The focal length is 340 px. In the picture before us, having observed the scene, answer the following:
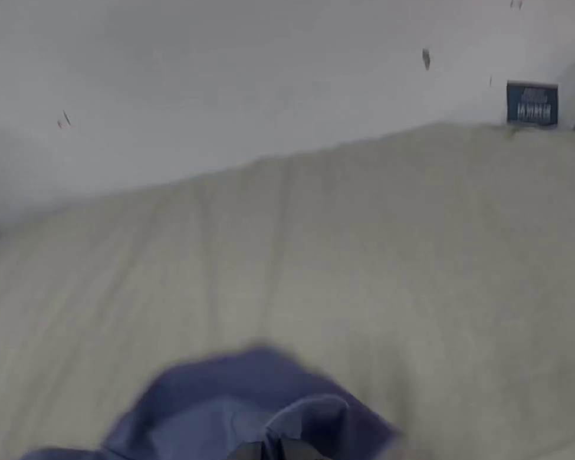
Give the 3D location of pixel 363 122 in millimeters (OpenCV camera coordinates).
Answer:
(189, -274, 814)

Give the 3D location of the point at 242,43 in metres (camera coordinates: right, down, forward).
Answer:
(-0.102, -0.454, 0.737)

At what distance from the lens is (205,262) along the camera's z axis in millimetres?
423

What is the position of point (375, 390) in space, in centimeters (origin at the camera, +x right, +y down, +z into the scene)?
(6.6, 11.5, 22.0)

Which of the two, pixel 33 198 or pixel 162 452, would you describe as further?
pixel 33 198

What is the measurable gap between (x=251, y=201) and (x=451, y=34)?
0.65 m

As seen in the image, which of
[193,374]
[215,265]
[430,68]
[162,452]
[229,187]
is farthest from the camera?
[430,68]

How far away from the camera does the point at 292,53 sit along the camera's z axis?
2.445 ft

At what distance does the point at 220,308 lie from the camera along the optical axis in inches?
13.20

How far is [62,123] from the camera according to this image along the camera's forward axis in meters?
0.83

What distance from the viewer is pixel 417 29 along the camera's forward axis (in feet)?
2.27

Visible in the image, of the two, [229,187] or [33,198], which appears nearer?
[229,187]

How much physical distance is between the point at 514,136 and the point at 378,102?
0.33 m

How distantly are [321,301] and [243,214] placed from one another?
250mm

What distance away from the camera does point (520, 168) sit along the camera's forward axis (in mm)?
492

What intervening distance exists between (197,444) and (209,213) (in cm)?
42.0

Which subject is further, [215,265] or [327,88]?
[327,88]

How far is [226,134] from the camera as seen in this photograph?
84.9cm

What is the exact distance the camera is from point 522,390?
18.7cm

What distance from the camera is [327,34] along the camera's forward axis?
2.360ft

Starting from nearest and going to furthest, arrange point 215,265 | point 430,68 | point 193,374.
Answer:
point 193,374, point 215,265, point 430,68

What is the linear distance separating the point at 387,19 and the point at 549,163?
0.48 metres

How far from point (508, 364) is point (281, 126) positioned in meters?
0.74
